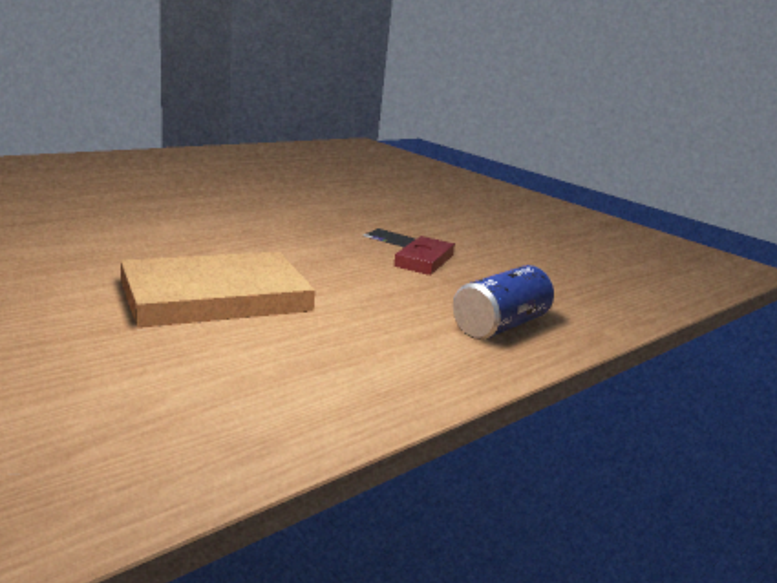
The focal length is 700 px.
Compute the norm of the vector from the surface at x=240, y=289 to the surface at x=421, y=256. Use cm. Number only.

29.9

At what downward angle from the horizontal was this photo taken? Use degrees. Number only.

22

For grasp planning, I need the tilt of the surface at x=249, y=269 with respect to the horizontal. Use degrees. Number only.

0

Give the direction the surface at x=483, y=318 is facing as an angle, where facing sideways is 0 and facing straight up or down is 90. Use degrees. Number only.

0

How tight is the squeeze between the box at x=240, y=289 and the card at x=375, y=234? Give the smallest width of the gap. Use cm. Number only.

21.9

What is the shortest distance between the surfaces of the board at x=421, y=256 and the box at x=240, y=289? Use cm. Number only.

16.8

